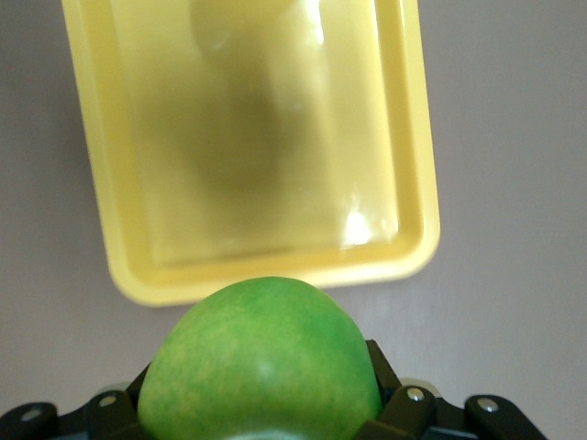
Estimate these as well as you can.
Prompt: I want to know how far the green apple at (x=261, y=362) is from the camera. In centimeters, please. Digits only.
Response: 9.7

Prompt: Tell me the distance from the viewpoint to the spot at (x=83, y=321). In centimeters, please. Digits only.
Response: 32.1

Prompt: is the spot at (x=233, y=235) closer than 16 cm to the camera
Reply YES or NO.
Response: NO

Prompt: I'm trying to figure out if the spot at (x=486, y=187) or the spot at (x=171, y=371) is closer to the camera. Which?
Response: spot at (x=171, y=371)

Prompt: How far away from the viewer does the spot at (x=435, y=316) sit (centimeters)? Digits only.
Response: 30.7

